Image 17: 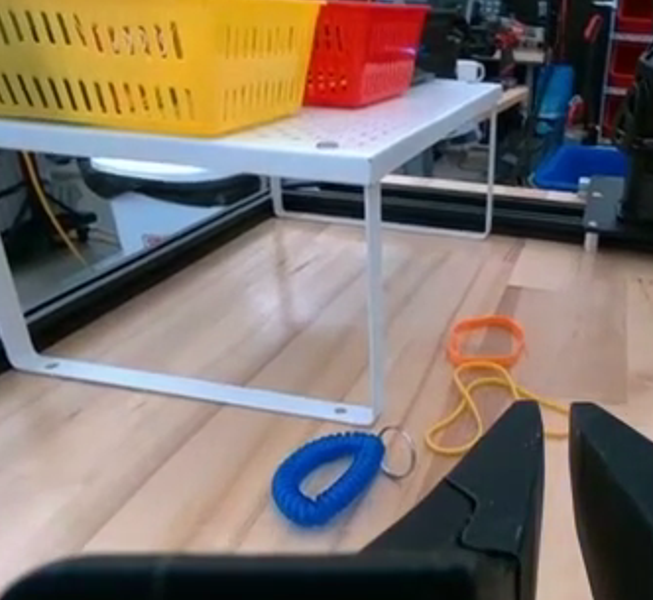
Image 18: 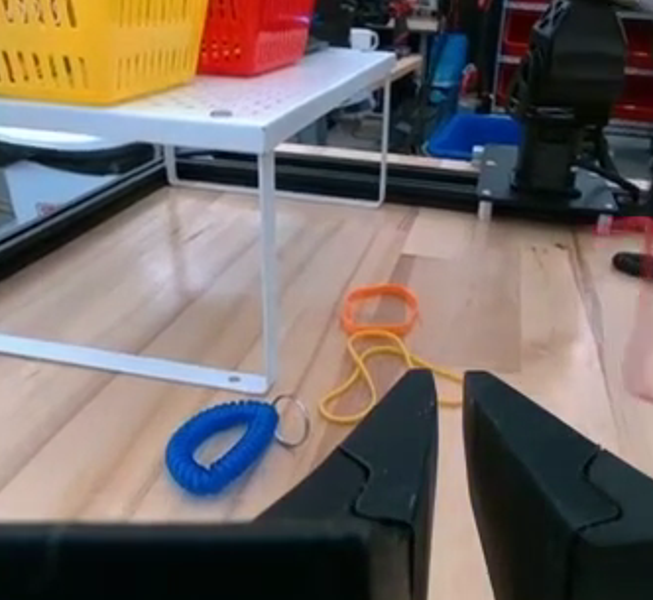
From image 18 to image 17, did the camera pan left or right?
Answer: left
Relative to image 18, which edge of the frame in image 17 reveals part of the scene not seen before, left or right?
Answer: left
